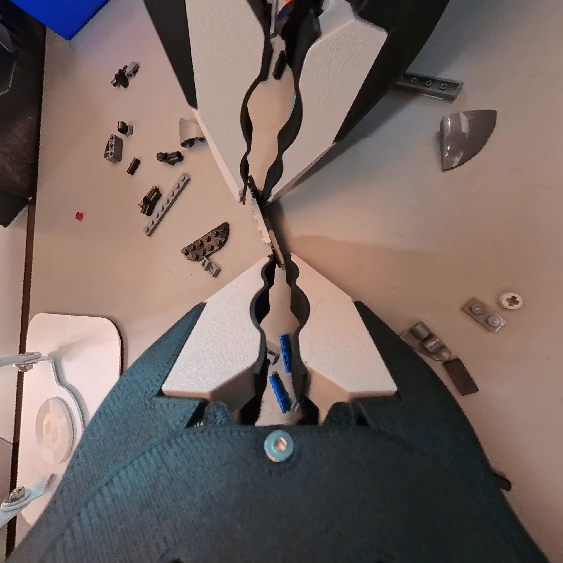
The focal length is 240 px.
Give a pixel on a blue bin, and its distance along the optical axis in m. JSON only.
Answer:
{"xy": [70, 15], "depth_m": 0.261}

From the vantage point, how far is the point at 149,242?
0.213 meters

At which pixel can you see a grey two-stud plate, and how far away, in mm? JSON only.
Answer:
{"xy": [484, 313], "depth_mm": 114}

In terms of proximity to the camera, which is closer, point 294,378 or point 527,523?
point 294,378

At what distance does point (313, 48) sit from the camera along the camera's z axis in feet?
0.268

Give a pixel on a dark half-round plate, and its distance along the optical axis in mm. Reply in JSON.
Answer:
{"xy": [207, 242], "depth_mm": 184}

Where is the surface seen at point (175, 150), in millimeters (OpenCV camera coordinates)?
(-92, -114, 206)

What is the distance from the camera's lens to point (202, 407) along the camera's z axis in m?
0.061

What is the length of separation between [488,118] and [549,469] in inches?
6.49

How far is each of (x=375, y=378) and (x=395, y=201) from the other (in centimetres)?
10.7

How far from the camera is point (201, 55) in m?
0.083

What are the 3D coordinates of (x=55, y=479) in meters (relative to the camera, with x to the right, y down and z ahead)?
(-0.231, 0.203, 0.242)

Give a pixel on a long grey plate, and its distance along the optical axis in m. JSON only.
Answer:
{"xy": [166, 204], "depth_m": 0.201}

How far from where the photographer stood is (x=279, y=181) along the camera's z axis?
133 millimetres

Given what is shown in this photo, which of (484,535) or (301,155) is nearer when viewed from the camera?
(484,535)

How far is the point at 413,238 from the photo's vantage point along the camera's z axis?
0.130 metres

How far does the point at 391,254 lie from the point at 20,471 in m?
0.447

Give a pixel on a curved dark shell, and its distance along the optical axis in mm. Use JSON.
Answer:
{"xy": [463, 137], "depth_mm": 119}

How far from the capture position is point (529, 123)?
4.45 inches

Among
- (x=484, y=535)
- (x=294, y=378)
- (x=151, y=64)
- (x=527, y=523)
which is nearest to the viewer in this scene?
(x=484, y=535)

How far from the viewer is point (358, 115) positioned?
102 millimetres

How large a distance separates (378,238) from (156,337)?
19.1 centimetres
